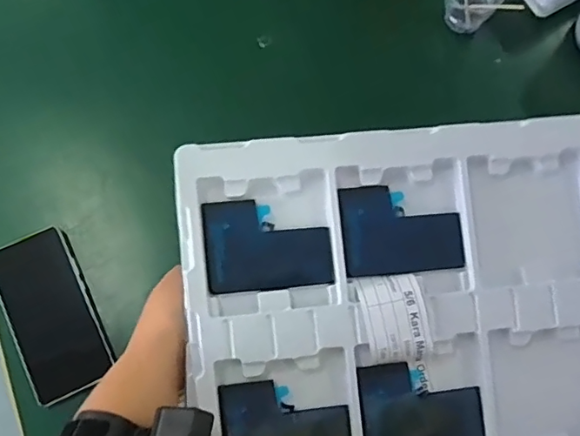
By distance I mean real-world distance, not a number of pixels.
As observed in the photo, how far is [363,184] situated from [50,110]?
0.434 m

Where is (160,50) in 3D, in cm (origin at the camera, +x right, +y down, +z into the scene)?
(-16.6, -21.3, 70.2)

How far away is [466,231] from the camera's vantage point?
0.390 m

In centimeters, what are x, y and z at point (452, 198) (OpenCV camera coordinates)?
(12.5, -1.4, 39.7)

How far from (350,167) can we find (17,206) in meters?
0.393

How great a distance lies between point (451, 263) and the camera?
39.1 cm

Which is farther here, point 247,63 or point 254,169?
point 247,63

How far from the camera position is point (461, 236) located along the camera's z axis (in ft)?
1.286

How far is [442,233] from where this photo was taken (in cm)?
39.5

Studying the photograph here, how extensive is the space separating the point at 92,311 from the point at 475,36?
52.3 cm

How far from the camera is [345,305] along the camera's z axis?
36.9cm

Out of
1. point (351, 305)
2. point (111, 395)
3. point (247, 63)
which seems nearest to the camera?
point (111, 395)

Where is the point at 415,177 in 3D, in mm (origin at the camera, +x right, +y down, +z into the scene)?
(96, -30, 396)

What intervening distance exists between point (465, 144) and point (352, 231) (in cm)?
11.0

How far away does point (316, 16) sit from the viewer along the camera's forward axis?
694 mm

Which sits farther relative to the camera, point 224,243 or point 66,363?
point 66,363

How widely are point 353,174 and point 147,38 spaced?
0.432 m

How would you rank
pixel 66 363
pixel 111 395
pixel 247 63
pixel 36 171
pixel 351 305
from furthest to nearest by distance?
pixel 247 63, pixel 36 171, pixel 66 363, pixel 351 305, pixel 111 395

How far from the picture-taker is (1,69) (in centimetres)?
62.6

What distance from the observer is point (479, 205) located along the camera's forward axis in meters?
0.395

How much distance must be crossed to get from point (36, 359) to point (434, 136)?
0.410m

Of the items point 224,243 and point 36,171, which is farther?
point 36,171

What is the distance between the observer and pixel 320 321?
1.203 feet
